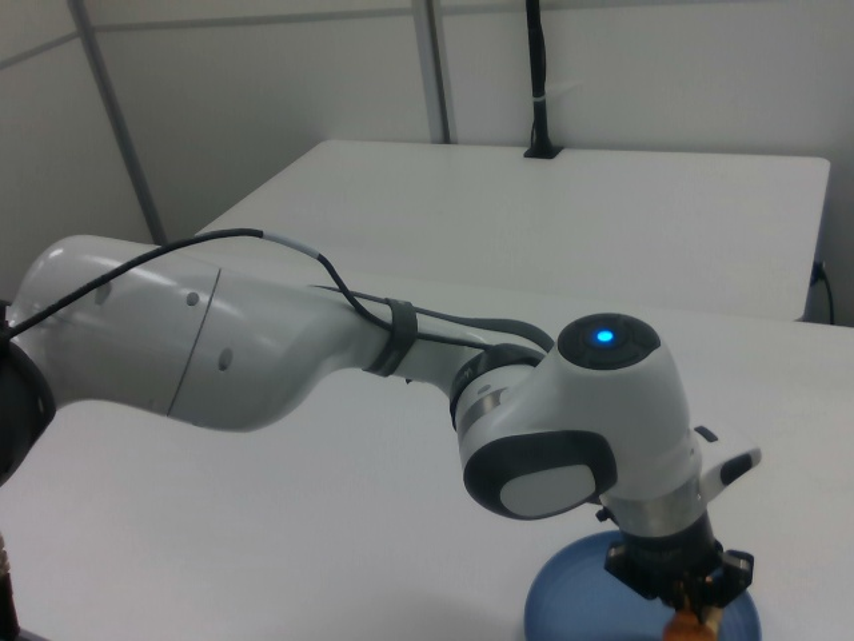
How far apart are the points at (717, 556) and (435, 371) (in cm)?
28.6
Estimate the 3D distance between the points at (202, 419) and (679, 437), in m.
0.34
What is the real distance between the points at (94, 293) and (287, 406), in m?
0.14
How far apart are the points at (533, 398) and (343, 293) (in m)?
0.17
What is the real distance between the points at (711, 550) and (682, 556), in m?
0.04
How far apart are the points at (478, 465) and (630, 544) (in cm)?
17.8
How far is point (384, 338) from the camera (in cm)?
64.7
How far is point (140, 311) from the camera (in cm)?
50.1
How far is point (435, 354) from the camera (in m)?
0.67
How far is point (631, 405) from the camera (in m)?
0.56
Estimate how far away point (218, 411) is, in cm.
52.6
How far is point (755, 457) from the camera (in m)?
0.65
